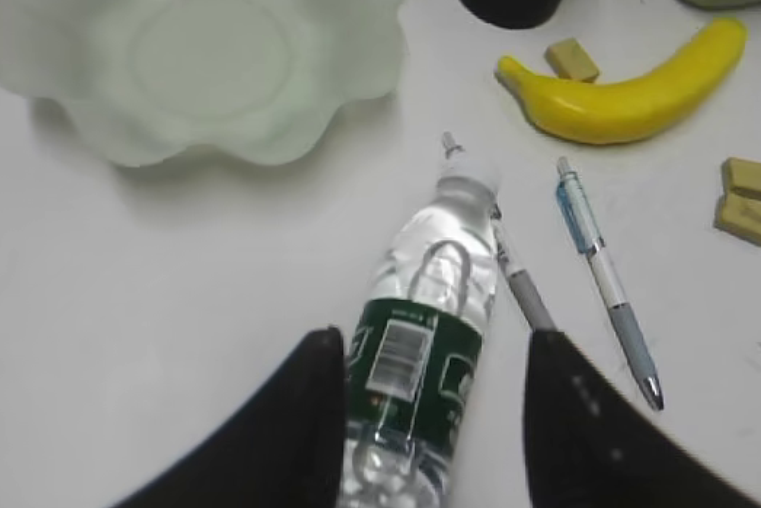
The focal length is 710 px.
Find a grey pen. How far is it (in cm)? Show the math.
Location: (572, 200)
Opposite edges: (558, 165), (658, 409)
Apparent span = √((658 − 558)² + (409 − 165)²) = 264 px
True span ≈ 14.3 cm
Distance from the camera = focal length × true span ÷ apparent span = 710 × 14.3 ÷ 264 = 38.5 cm
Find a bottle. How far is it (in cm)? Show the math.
Location: (424, 323)
Opposite edges: (360, 321), (478, 350)
Apparent span = √((478 − 360)² + (350 − 321)²) = 122 px
True span ≈ 5.5 cm
Distance from the camera = focal length × true span ÷ apparent span = 710 × 5.5 ÷ 122 = 32.0 cm
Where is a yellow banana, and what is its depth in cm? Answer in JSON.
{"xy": [624, 112], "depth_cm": 41.8}
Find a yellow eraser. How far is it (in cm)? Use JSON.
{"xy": [754, 179], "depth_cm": 43.3}
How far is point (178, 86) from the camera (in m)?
0.406
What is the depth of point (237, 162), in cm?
39.1
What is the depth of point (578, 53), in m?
0.458
